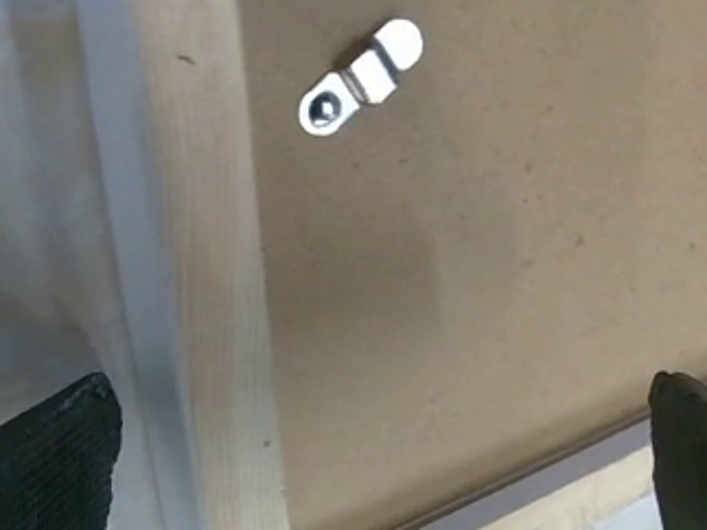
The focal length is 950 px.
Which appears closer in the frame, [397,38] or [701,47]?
[397,38]

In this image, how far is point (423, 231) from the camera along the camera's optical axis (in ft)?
0.56

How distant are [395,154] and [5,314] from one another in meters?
0.07

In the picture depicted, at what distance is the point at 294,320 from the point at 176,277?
29mm

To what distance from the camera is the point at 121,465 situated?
0.16 m

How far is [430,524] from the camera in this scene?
199mm

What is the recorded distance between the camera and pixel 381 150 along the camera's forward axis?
6.29 inches

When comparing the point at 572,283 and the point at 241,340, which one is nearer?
the point at 241,340

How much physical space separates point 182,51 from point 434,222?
0.06m

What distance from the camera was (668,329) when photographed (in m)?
0.22

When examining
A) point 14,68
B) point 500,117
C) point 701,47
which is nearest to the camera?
point 14,68

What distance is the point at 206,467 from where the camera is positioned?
153 millimetres

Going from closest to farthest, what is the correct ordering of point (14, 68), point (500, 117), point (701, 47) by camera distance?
1. point (14, 68)
2. point (500, 117)
3. point (701, 47)

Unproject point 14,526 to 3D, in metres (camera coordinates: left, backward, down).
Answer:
(0.038, -0.107, 0.029)

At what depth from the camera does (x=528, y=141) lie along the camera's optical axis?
0.578 ft

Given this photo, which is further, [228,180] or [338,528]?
[338,528]

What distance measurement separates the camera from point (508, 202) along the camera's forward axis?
0.587 ft

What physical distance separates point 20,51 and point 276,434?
0.07 meters

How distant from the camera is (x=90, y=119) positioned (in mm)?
136

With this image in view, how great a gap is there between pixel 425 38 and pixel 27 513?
0.10 m

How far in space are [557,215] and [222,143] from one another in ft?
0.26

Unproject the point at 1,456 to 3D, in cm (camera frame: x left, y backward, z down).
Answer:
(3.9, -10.6, 2.1)

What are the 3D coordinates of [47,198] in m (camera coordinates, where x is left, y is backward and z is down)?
(0.044, -0.138, -0.010)
